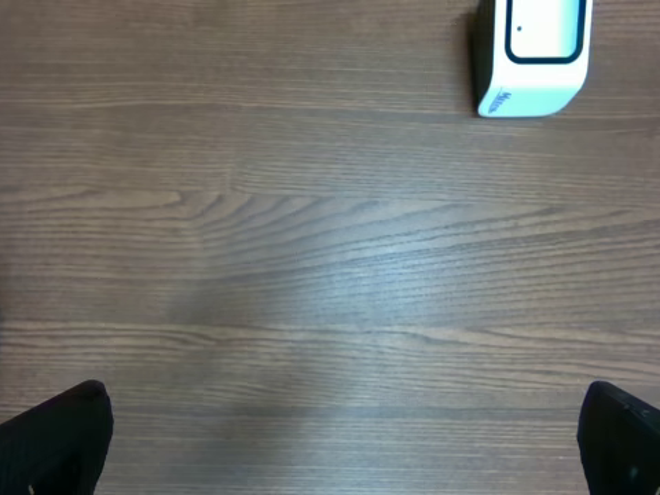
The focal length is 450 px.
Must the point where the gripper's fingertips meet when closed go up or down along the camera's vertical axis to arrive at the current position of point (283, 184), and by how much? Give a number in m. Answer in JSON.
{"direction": "up", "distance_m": 0.093}

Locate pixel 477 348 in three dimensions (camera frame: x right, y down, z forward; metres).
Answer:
(0.138, 0.094, 0.413)

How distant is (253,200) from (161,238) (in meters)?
0.09

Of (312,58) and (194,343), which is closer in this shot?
(194,343)

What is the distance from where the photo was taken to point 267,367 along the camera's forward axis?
0.40 metres

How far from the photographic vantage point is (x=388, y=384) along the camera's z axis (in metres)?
0.40

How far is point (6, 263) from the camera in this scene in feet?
1.32

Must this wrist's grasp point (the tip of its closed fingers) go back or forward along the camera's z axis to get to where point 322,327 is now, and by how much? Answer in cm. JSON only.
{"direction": "forward", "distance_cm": 31.3}

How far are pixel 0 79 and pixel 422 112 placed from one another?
40.7 cm

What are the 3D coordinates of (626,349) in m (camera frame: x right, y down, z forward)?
(0.286, 0.099, 0.421)

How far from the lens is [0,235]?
405 mm

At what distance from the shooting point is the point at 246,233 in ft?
1.37

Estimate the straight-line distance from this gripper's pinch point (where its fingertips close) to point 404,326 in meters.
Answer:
0.33

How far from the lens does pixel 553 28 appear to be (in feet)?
1.26

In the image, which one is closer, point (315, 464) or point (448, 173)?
point (315, 464)

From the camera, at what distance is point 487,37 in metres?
0.41

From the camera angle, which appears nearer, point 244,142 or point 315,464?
point 315,464

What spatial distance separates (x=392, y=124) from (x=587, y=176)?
8.09 inches

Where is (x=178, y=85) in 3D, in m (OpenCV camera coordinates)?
(-0.147, -0.157, 0.434)

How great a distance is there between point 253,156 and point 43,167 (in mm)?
194

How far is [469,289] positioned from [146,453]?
324 millimetres

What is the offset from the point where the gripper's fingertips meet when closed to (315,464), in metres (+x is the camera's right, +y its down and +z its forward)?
(-0.013, 0.156, 0.295)

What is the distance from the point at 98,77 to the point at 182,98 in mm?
83

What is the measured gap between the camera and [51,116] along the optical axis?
16.66 inches

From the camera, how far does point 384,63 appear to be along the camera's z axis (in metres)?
0.45
